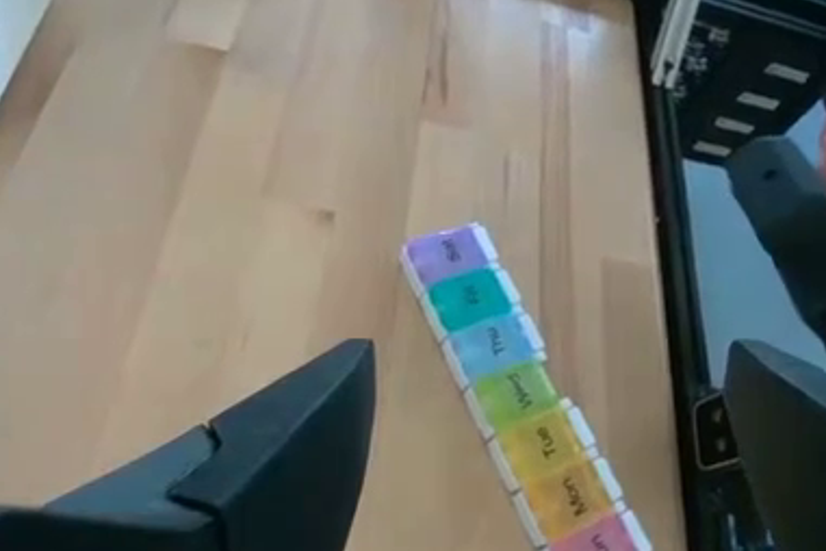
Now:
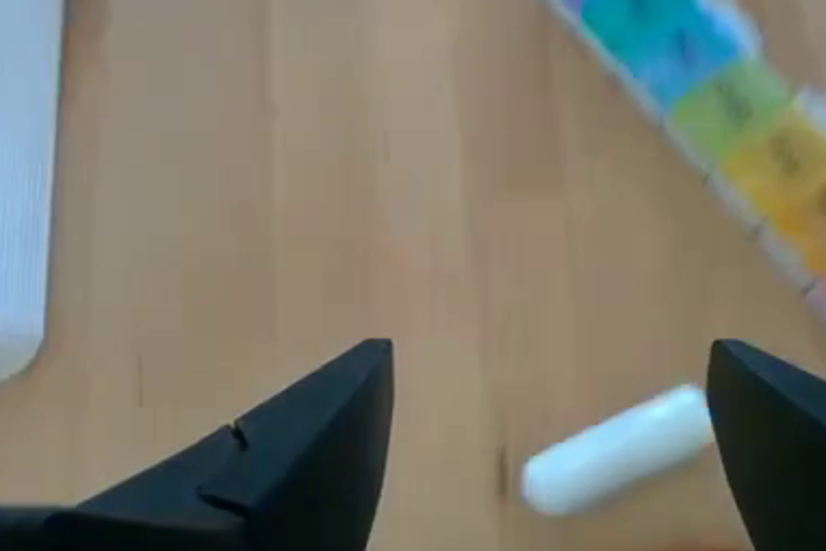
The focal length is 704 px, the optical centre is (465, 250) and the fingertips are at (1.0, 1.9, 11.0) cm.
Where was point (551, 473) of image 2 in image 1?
out of view
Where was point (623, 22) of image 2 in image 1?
[456, 307]
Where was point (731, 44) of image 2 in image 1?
[526, 351]
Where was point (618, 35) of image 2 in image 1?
[450, 315]
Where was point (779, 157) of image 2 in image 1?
[541, 441]
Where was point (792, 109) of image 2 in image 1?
[555, 410]
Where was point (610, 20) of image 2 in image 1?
[447, 302]
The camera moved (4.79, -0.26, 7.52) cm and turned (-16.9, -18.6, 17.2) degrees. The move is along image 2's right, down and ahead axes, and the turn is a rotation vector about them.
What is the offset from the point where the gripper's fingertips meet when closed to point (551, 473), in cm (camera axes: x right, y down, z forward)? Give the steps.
In image 1: out of view, so can't triangulate
Depth by eye ~ 27.6 cm
Right of the camera = (x - centre x) * depth / focal length = (551 - 465) * 27.6 / 704 = 3.4 cm
Down from the camera = (y - centre y) * depth / focal length = (473 - 250) * 27.6 / 704 = 8.7 cm
Offset = (right, down, depth) - fingertips = (3.4, 8.7, 27.6) - (1.0, 1.9, 11.0) = (2.4, 6.8, 16.6) cm
Is that point where the fingertips would close? no
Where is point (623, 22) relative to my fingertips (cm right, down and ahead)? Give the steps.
In image 1: (456, 307)
Lens distortion: small
With the camera's turn undone = (456, 307) rotated by (16.9, 18.6, -17.2) degrees = (678, 59)
Shift in x = 678 - 623 = 55 px
Pixels from centre = 678 - 465 = 213 px
Depth = (focal length * move right - pixels from centre * move ahead) / shift = (704 * 4.79 - 213 * 7.52) / 55 = (3372.16 - 1601.76) / 55 = 1770.4 / 55 = 32.2 cm
Right of the camera = (x - centre x) * depth / focal length = (623 - 465) * 32.2 / 704 = 7.2 cm
Down from the camera = (y - centre y) * depth / focal length = (22 - 250) * 32.2 / 704 = -10.4 cm
Offset = (right, down, depth) - fingertips = (7.2, -10.4, 32.2) - (1.0, 1.9, 11.0) = (6.2, -12.3, 21.2) cm
Is that point where the fingertips would close? no
